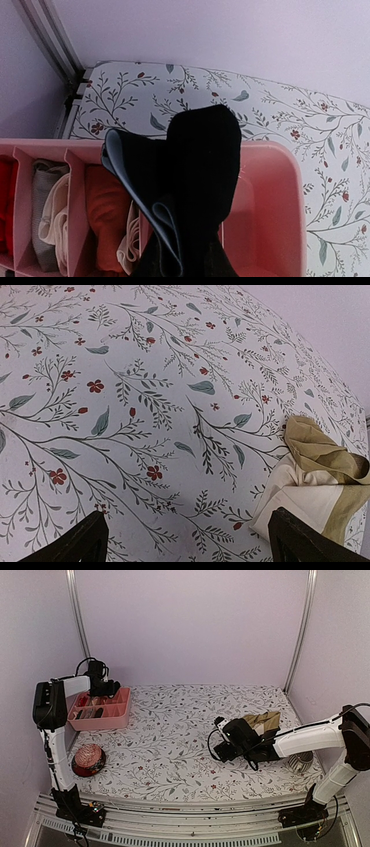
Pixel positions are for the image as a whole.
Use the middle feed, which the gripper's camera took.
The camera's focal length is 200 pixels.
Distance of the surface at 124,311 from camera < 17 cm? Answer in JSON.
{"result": false}
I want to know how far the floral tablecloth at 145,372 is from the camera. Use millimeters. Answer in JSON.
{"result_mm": 210}
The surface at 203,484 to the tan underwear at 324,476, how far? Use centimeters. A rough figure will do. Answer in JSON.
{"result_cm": 16}
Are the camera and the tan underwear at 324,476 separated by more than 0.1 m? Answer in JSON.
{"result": true}
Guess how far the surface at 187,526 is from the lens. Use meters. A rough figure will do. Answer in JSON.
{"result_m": 0.16}
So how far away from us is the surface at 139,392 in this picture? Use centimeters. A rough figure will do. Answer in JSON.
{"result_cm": 20}
